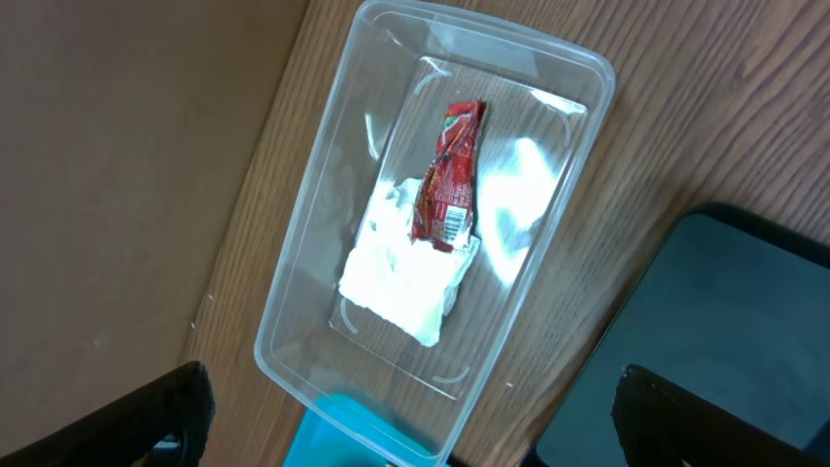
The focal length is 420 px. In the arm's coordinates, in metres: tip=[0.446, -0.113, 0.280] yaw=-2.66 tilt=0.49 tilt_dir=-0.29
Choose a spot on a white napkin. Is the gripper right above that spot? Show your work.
White napkin: at (402, 276)
Spot straight below the gripper: (534, 244)
Error right in the image ≈ -0.120 m
Error up in the image ≈ -0.037 m
Image right, in the arm's axes = (cos(yaw), sin(yaw)) = (cos(-2.66), sin(-2.66)) = (-0.886, -0.463)
Image up, in the arm's axes = (-sin(yaw), cos(yaw)) = (0.463, -0.886)
Move = error right · image right + error up · image up = -0.120 · (-0.886, -0.463) + (-0.037) · (0.463, -0.886) = (0.089, 0.088) m
Target = tip + move = (0.446, -0.113) + (0.089, 0.088) = (0.535, -0.025) m
Distance to move = √(0.089² + 0.088²) = 0.125 m
Lined up (within 0.02 m)? 0.125 ≥ 0.02, so no
